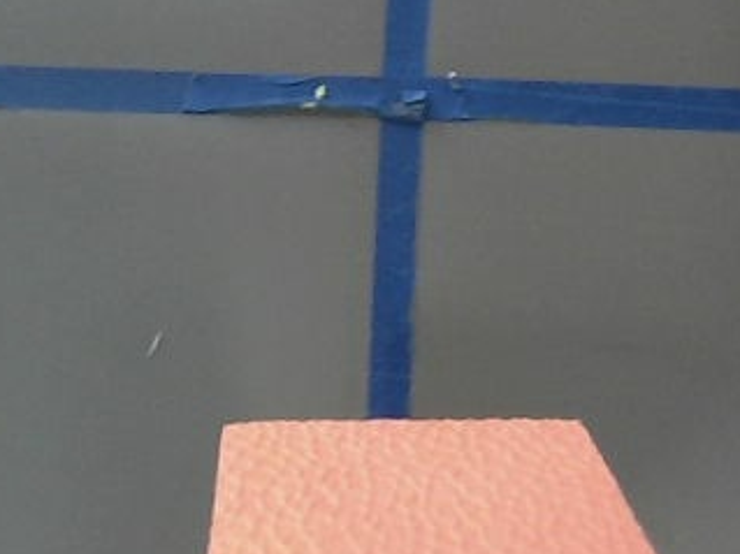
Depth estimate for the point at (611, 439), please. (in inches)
9.9 inches from the camera.
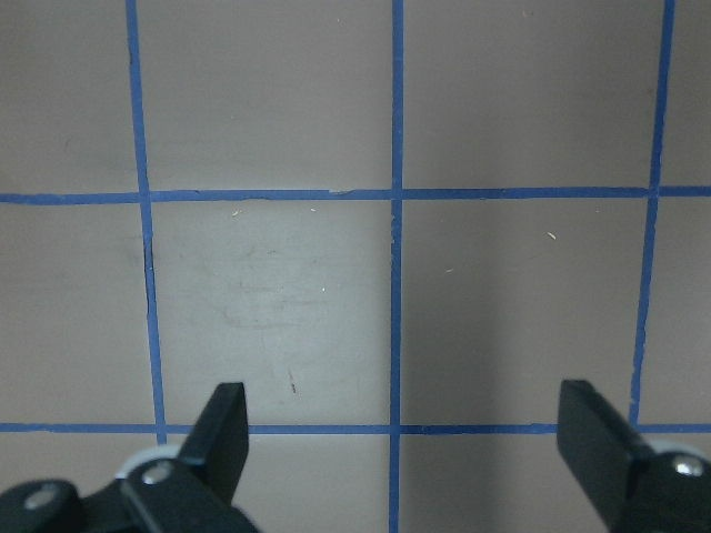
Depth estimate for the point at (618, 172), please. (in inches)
19.0 inches from the camera.
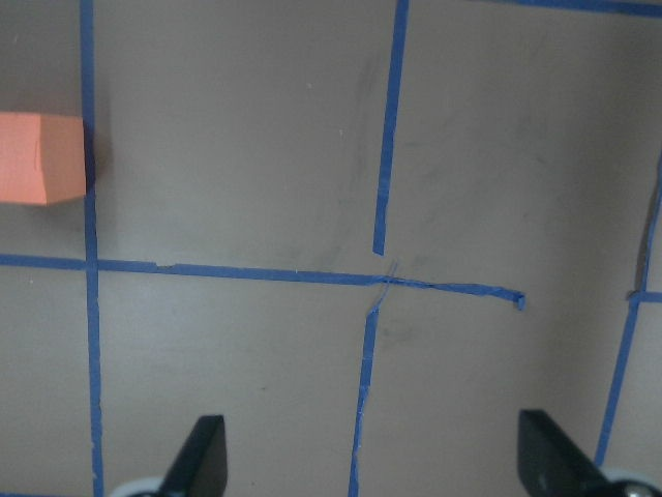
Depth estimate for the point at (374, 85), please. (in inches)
15.1 inches from the camera.
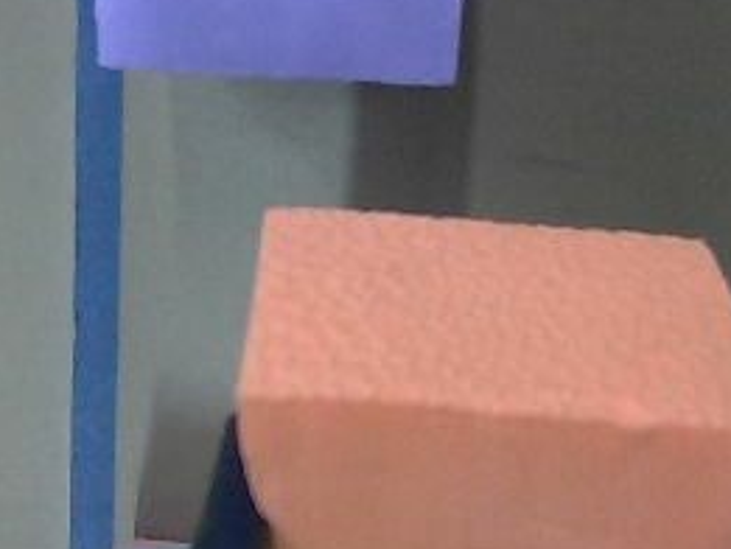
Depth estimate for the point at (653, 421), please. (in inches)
5.3 inches from the camera.
